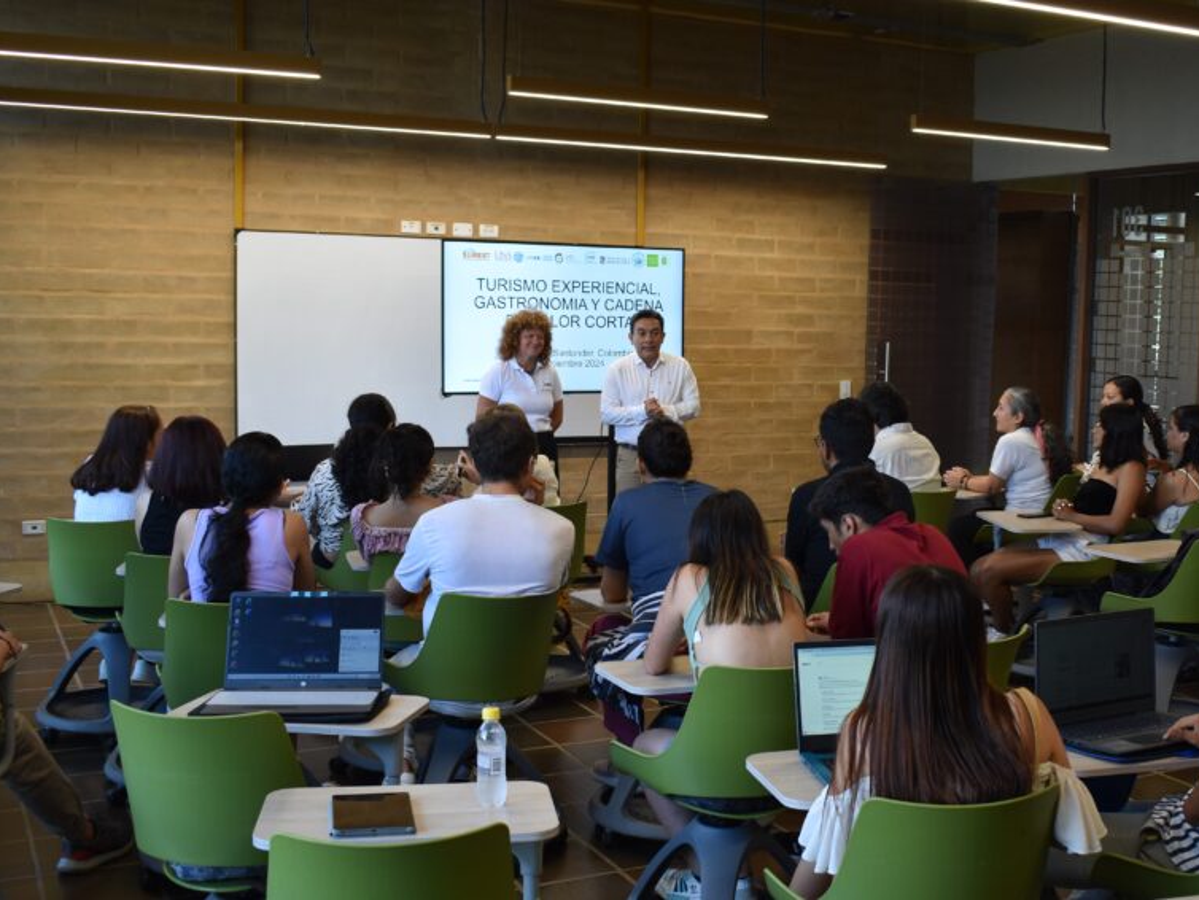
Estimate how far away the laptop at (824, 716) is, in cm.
341.0
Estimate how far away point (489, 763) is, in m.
3.062
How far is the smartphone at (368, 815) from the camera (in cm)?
285.1
